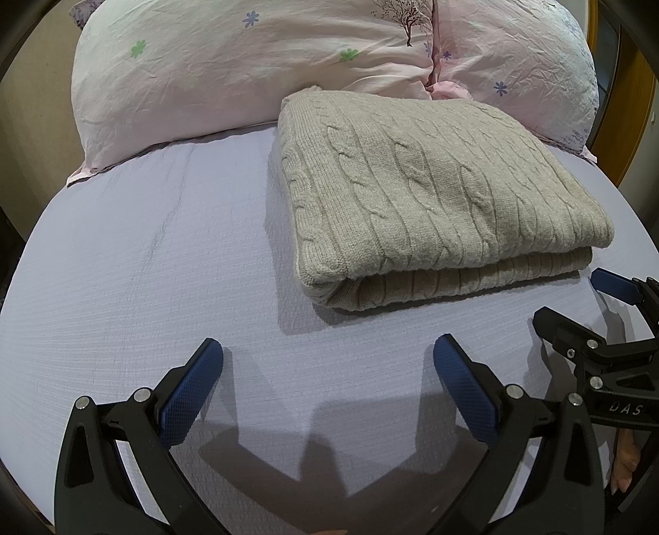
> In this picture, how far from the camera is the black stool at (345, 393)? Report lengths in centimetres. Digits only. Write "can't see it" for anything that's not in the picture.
can't see it
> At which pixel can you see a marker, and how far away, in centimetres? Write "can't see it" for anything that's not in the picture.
can't see it
> Find a bed. Give the pixel, then the depth in centimetres. Write "can't see it" for anything that's not in the picture.
(124, 255), 14.3 centimetres
> Any pillows in view? (Y/N)
Y
